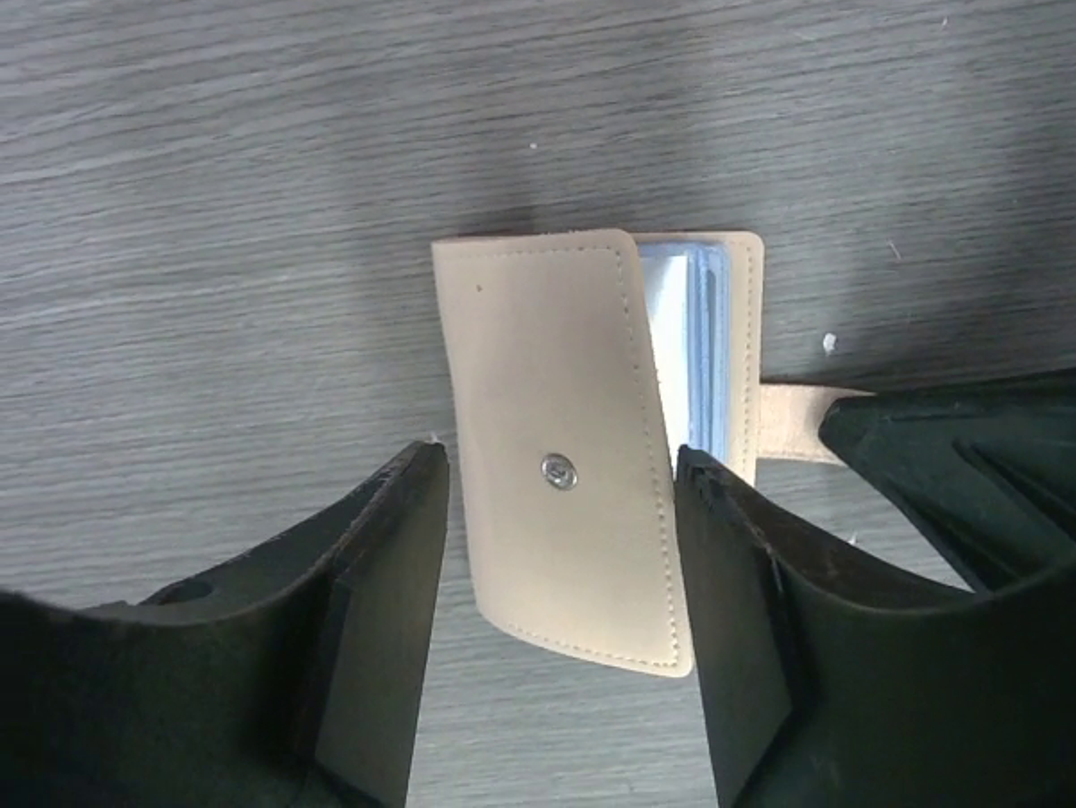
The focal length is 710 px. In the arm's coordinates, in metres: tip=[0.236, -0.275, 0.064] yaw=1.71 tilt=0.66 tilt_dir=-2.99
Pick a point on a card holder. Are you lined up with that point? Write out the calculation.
Card holder: pixel (563, 439)
Going straight down, the gripper lands at: (559, 456)
Error right in the picture ≈ 0.002 m
Error up in the picture ≈ 0.004 m
Picture right, in the arm's axes = (cos(yaw), sin(yaw)) = (cos(1.71), sin(1.71)) = (-0.139, 0.990)
Picture up, in the arm's axes = (-sin(yaw), cos(yaw)) = (-0.990, -0.139)
Move = error right * picture right + error up * picture up = 0.002 * (-0.139, 0.990) + 0.004 * (-0.990, -0.139) = (-0.004, 0.001) m
New position = tip + move = (0.236, -0.275) + (-0.004, 0.001) = (0.232, -0.274) m
Length of the move = sqrt((-0.004)^2 + 0.001^2) = 0.004 m
Lined up (within 0.02 m)? 0.004 < 0.02, so yes
